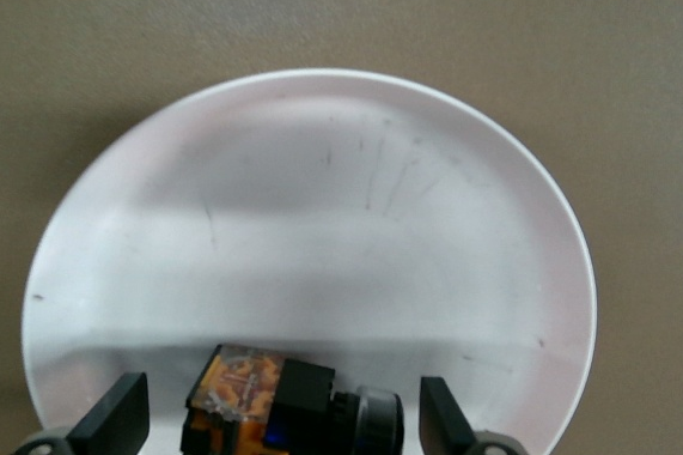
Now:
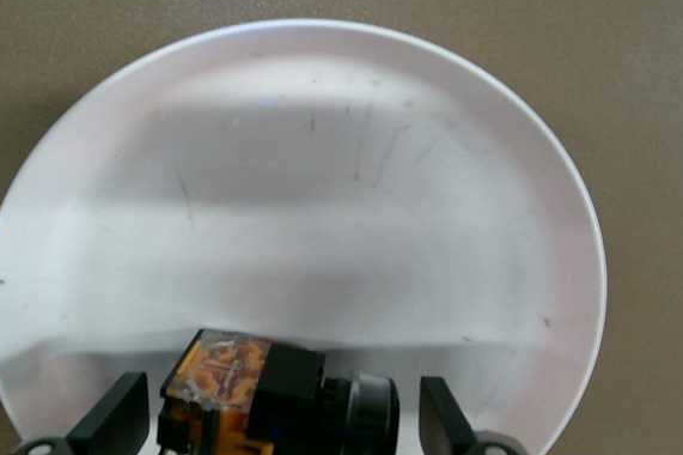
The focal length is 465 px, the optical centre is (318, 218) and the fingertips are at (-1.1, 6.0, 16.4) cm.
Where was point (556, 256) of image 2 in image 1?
[550, 280]
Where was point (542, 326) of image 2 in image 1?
[538, 338]
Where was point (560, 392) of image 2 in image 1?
[556, 399]
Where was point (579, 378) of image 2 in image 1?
[573, 387]
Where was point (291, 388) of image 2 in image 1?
[304, 401]
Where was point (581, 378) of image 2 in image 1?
[576, 387]
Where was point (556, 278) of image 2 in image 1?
[550, 298]
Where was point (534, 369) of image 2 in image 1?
[531, 376]
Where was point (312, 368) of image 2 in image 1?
[323, 382]
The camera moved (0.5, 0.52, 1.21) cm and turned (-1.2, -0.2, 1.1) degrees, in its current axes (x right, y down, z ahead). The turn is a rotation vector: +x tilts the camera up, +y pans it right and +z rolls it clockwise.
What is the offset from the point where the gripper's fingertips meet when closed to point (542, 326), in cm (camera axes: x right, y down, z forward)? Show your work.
Match in image 1: (538, 338)
Lens distortion: small
Without the rotation = (538, 338) rotated by (1.2, 0.2, -1.1) degrees = (541, 324)
Shift in y = 324 - 326 = -2 px, too small to triangulate
Depth: about 15.6 cm
Right of the camera = (x - centre x) * depth / focal length = (542 - 318) * 15.6 / 465 = 7.5 cm
Down from the camera = (y - centre y) * depth / focal length = (326 - 218) * 15.6 / 465 = 3.6 cm
From the fingertips = (right, down, depth) - fingertips = (7.5, 3.6, 15.6) - (-1.1, 6.0, 16.4) = (8.6, -2.4, -0.8) cm
Between the fingers? no
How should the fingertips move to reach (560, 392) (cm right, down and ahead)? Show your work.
Match in image 1: (556, 399)
Lens distortion: small
Without the rotation = (556, 399) rotated by (1.2, 0.2, -1.1) degrees = (560, 384)
Shift in y = 384 - 392 = -8 px, too small to triangulate
Depth: about 15.5 cm
Right of the camera = (x - centre x) * depth / focal length = (560 - 318) * 15.5 / 465 = 8.1 cm
Down from the camera = (y - centre y) * depth / focal length = (392 - 218) * 15.5 / 465 = 5.8 cm
From the fingertips = (right, down, depth) - fingertips = (8.1, 5.8, 15.5) - (-1.1, 6.0, 16.4) = (9.2, -0.2, -0.9) cm
Between the fingers? no
